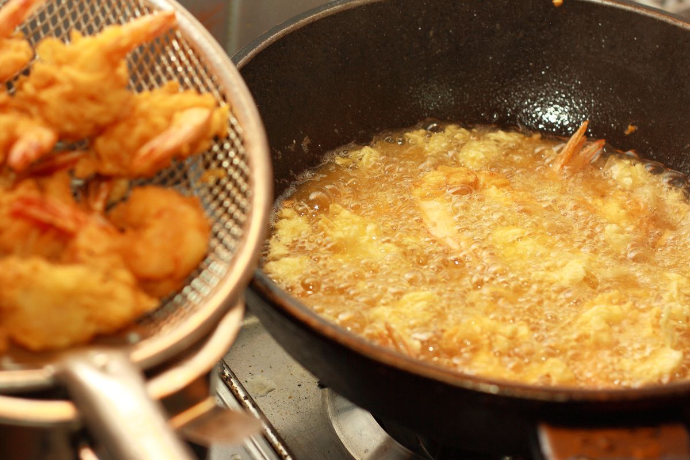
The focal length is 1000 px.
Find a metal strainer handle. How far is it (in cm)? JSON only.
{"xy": [119, 407], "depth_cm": 39.7}
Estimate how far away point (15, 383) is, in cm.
41.1
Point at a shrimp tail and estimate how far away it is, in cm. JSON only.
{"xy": [172, 140], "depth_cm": 47.5}
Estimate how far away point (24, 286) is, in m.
0.43
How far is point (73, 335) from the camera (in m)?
0.43
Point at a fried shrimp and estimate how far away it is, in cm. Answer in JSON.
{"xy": [85, 76], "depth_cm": 47.1}
